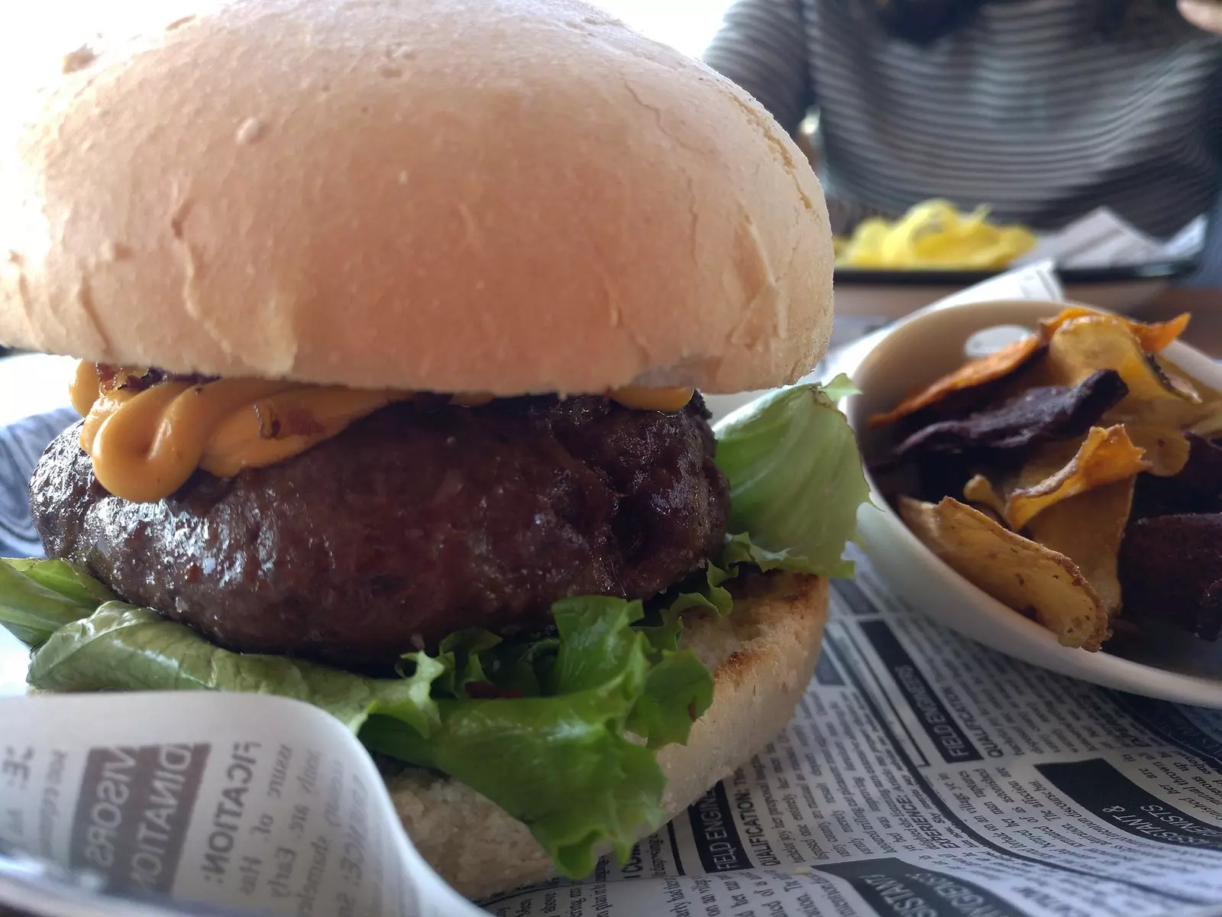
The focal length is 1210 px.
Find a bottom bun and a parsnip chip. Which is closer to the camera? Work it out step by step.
Bottom bun: at (712, 750), depth ~ 19.6 cm
Parsnip chip: at (1012, 570), depth ~ 22.4 cm
Comparison: 19.6 < 22.4
Answer: bottom bun
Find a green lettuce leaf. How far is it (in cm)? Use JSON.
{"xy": [440, 712], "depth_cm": 17.1}
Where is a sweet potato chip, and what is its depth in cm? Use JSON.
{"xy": [1023, 419], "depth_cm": 23.5}
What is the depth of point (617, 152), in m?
0.17
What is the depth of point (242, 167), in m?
0.16
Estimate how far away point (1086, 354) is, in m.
0.24
